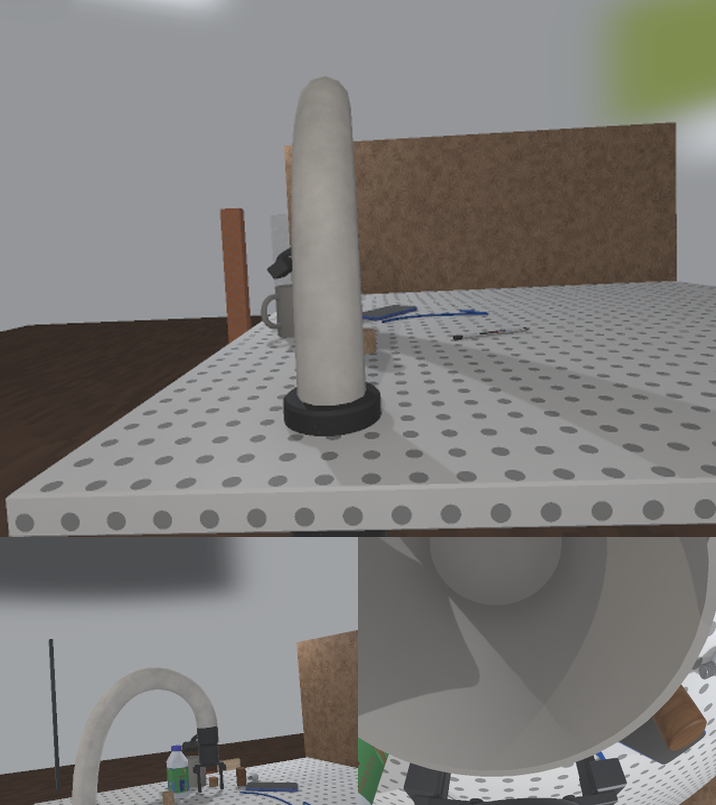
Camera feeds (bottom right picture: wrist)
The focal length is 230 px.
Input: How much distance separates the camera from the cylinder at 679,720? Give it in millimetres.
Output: 115 millimetres, roughly.
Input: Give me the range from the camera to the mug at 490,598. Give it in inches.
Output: That's 4.0 inches.
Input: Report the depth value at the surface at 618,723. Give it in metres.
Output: Close to 0.038 metres.
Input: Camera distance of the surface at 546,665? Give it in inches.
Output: Maybe 2.4 inches.
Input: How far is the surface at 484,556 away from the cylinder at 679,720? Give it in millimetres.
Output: 138 millimetres or so.
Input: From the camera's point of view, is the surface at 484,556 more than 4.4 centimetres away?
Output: yes
